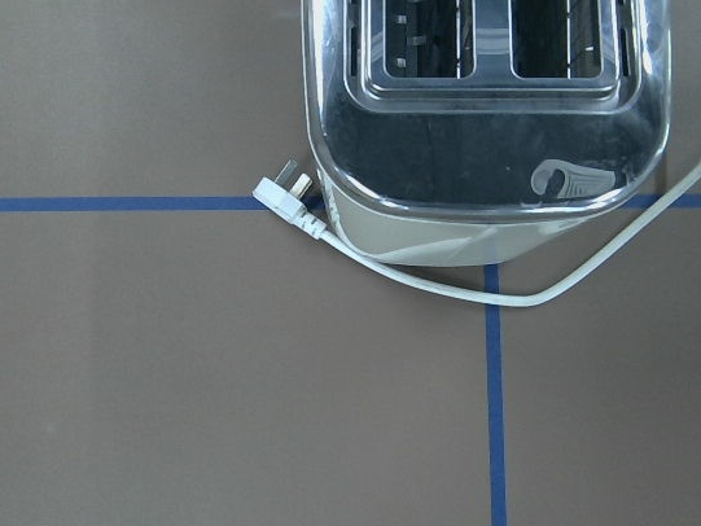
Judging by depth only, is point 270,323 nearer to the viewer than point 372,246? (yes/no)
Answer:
no
